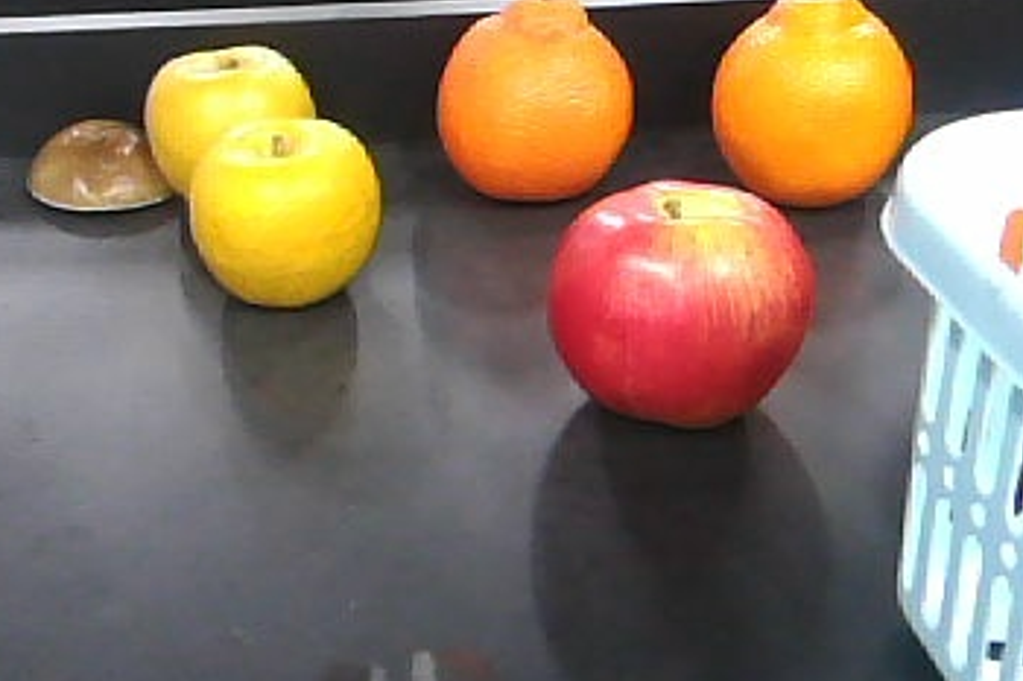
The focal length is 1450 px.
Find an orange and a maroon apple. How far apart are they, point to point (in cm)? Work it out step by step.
Orange: pixel (811, 106), depth ≈ 64.4 cm
Maroon apple: pixel (679, 290), depth ≈ 48.8 cm
Difference across the image ≈ 13.0 cm
Depth difference = 64.4 - 48.8 = 15.6 cm
Distance = √(difference across the image² + depth difference²) = √(13.0² + 15.6²) = 20.3 cm
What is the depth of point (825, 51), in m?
0.642
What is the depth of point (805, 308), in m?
0.504
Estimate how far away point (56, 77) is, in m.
0.734
